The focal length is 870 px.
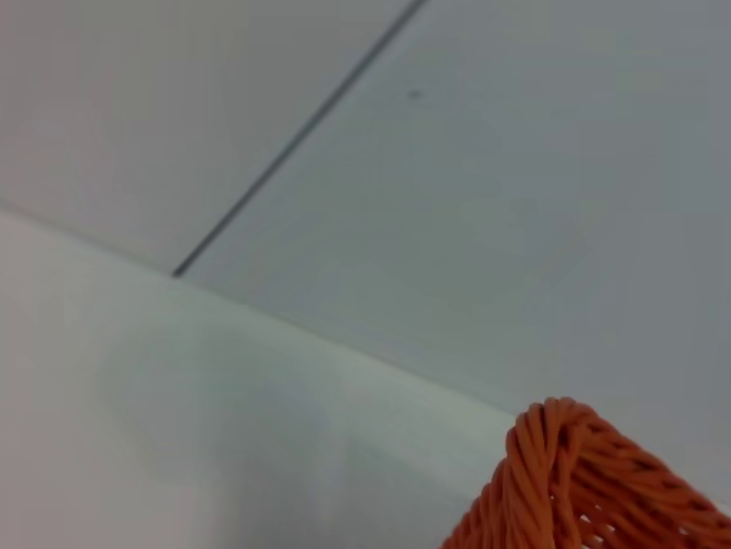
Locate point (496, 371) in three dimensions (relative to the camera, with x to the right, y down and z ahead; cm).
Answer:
(7.5, 5.6, 50.5)

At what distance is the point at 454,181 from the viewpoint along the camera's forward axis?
38.4 cm

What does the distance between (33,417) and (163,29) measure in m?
0.148

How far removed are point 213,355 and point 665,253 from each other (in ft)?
0.743

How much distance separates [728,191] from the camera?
412mm

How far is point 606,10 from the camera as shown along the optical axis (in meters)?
0.327

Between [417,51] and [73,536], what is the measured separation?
0.213m

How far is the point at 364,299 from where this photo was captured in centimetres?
44.1

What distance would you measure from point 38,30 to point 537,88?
0.617ft

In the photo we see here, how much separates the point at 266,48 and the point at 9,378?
15.5 centimetres

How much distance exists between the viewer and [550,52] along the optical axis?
338 millimetres

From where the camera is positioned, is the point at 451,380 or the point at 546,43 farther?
the point at 451,380

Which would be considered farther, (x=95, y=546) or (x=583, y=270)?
(x=583, y=270)

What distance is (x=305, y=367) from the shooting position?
438mm

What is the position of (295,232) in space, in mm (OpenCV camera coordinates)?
(-32, -19, 396)

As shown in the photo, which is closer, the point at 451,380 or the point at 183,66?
the point at 183,66

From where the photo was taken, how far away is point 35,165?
1.151 feet

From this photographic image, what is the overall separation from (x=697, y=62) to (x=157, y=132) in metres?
0.214

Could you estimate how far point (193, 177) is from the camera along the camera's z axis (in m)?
0.364

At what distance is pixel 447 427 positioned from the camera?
0.493m

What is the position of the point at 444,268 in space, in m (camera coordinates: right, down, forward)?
(0.039, -0.003, 0.429)
